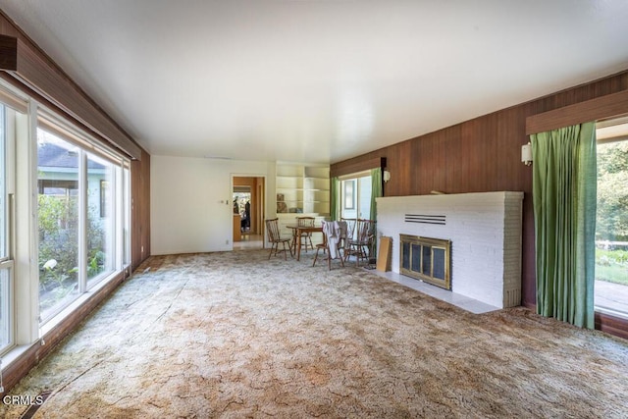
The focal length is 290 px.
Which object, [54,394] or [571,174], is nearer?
[54,394]

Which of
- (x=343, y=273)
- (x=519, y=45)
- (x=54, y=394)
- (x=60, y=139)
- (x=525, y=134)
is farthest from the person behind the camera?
(x=343, y=273)

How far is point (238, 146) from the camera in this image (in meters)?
5.73

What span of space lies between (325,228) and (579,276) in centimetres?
355

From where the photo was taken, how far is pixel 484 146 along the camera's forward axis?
376 centimetres

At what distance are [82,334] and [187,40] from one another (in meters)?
2.64

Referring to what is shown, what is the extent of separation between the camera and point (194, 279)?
4547 millimetres

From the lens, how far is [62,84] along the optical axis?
2.34m

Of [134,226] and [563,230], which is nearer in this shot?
[563,230]

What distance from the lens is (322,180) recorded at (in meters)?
8.20

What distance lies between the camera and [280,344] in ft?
7.88

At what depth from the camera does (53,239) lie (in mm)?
2664

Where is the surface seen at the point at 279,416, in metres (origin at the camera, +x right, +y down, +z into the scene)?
(-0.19, 1.12, 1.58)

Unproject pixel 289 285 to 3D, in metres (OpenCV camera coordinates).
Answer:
(-0.35, 1.09, 4.21)

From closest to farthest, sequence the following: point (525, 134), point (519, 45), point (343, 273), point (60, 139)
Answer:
point (519, 45) < point (60, 139) < point (525, 134) < point (343, 273)

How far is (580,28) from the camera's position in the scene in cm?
189

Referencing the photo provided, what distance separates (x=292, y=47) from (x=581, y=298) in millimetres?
3381

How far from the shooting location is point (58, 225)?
2.75 meters

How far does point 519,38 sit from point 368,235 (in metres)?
4.14

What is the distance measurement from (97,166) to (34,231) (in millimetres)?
1838

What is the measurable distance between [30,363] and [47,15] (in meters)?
2.27

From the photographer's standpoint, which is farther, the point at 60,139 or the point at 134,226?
the point at 134,226

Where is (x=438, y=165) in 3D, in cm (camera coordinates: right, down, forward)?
(190, -68, 449)
